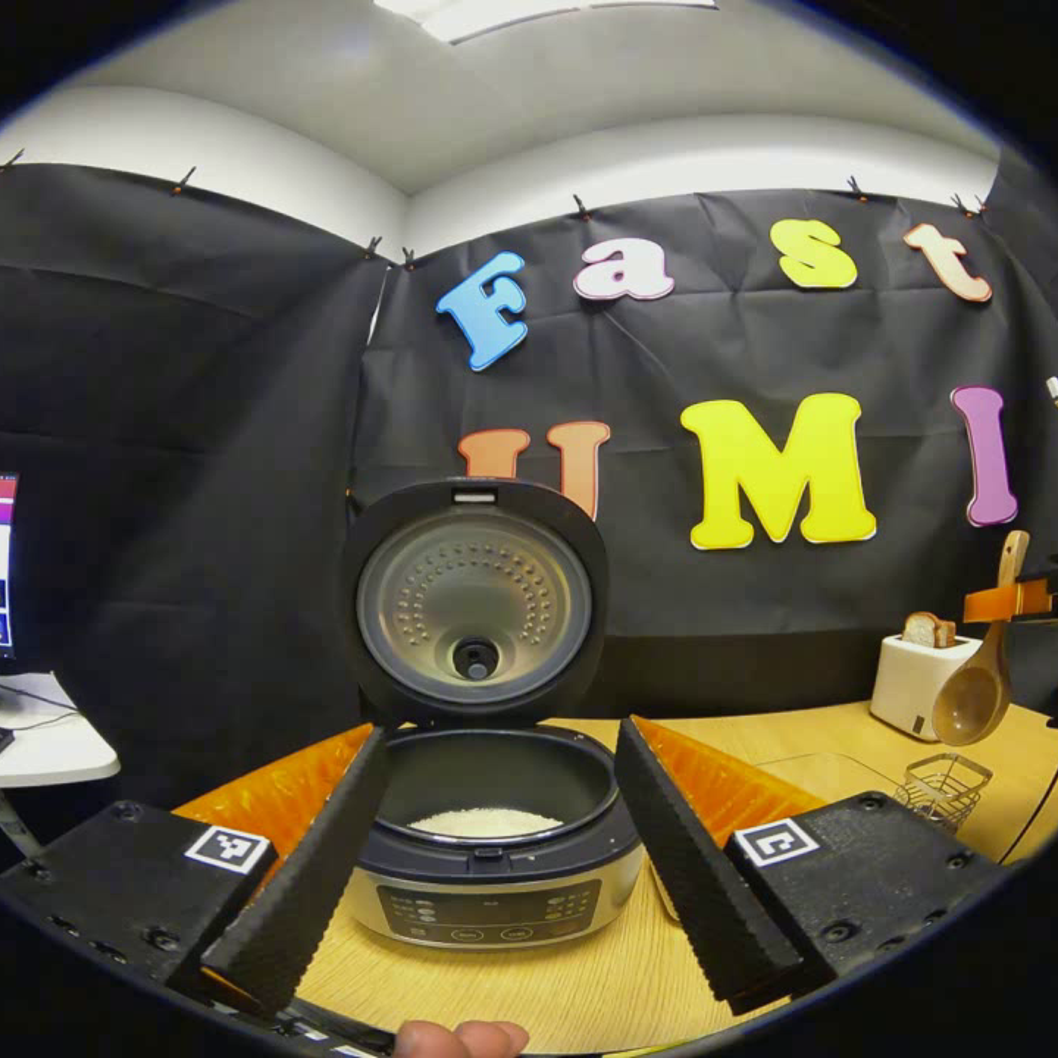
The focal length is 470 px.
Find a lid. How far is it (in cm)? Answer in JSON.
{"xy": [473, 570], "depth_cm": 35.8}
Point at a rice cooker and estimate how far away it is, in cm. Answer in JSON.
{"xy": [500, 857], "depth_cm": 18.2}
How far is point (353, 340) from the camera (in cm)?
104.2
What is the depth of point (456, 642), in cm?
38.1
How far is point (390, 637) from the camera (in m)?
0.37
